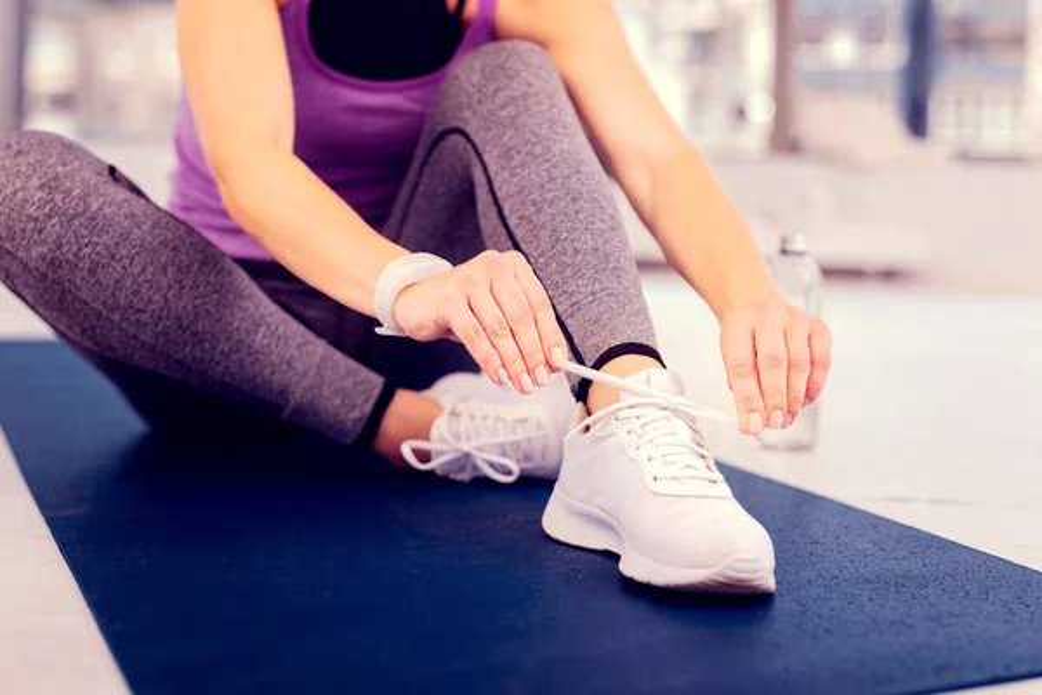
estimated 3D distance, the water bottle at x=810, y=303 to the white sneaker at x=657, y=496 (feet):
2.7
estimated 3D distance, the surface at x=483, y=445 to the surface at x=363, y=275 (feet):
1.2
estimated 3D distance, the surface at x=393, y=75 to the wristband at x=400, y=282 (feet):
1.4
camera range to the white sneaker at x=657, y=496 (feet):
4.5
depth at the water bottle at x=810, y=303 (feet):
7.0
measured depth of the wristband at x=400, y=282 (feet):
4.4
